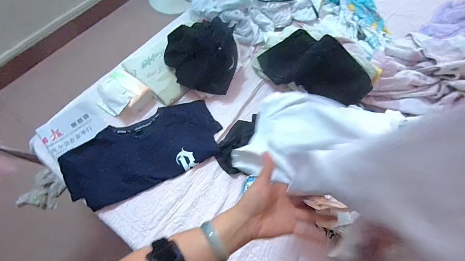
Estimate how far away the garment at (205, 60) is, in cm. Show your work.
Edges: (216, 16), (216, 94)
Physical size ≈ 27.1 cm
Size in the image = 94 - 16 = 78 px
Focal length ≈ 230 px
Depth = focal length × physical size / size in the image = 230 × 27.1 / 78 = 79.9 cm
